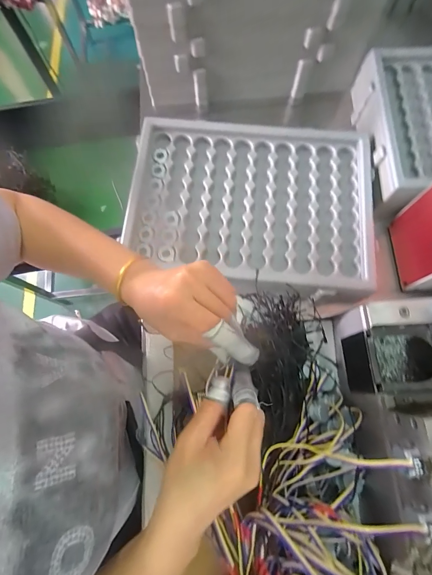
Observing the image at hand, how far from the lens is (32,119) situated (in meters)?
1.080

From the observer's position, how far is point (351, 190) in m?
0.501

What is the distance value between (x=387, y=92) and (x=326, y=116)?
150 millimetres

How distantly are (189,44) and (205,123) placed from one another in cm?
12.2

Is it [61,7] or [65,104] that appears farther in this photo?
[61,7]

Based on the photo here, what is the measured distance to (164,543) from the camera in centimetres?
20.7

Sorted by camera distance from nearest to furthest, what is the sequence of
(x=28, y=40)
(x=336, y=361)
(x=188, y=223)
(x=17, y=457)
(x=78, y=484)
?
1. (x=17, y=457)
2. (x=78, y=484)
3. (x=336, y=361)
4. (x=188, y=223)
5. (x=28, y=40)

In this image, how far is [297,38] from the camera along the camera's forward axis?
500 millimetres

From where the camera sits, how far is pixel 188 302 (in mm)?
229

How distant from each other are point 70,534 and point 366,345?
0.259 m

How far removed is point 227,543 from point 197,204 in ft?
1.485

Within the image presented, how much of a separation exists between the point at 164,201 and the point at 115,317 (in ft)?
0.736

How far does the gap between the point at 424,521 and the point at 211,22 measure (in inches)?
26.08

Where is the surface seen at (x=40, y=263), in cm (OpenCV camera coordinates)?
(-19.7, -2.6, 33.0)

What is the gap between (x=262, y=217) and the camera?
486 mm

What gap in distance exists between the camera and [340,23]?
483 millimetres

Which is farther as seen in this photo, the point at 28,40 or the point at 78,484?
the point at 28,40

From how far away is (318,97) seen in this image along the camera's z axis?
61.6cm

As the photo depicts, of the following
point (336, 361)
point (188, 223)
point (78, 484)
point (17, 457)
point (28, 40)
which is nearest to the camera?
point (17, 457)

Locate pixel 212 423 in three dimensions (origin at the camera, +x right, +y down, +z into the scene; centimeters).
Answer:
(-0.2, 10.5, 22.5)

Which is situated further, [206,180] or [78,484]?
[206,180]

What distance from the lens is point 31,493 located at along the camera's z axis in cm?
18.3

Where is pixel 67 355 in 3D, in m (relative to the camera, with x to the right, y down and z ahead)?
(-0.119, 0.055, 0.237)
